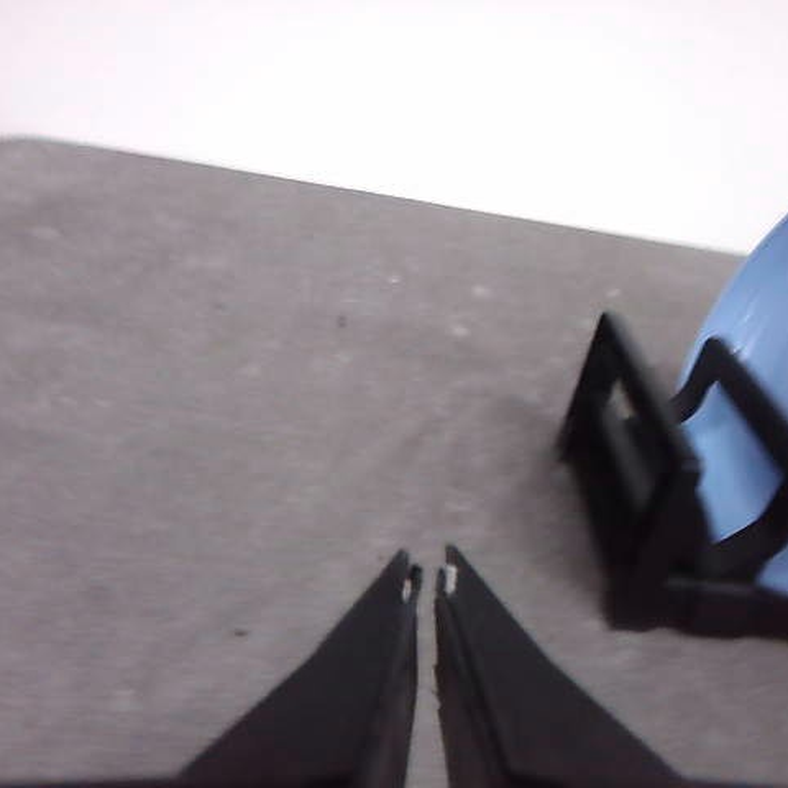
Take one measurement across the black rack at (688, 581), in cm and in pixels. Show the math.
Physical span ≈ 10.3 cm
Edges: (736, 636), (758, 381)
Span in pixels = √((758 - 736)² + (636 - 381)²) = 256 px
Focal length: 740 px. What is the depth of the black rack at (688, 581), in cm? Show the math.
Depth = focal length × physical span / span in pixels = 740 × 10.3 / 256 = 29.8 cm
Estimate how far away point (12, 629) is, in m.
0.244
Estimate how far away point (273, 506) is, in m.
0.315
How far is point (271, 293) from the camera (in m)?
0.488
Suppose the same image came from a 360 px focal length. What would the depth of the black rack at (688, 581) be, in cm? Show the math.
Depth = focal length × physical span / span in pixels = 360 × 10.3 / 256 = 14.5 cm
